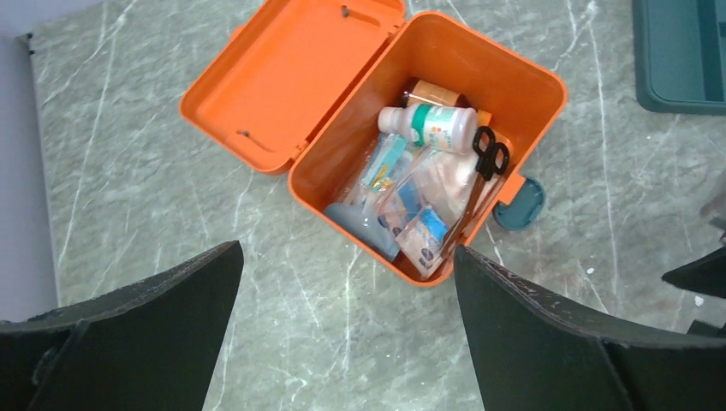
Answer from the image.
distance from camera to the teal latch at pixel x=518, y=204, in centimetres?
31.0 cm.
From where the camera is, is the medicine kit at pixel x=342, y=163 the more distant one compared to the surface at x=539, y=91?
Yes.
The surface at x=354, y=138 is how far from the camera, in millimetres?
391 mm.
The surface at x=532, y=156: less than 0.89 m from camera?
Yes.
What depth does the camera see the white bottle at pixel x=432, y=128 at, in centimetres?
36.4 cm.
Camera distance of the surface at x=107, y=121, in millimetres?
491 mm.
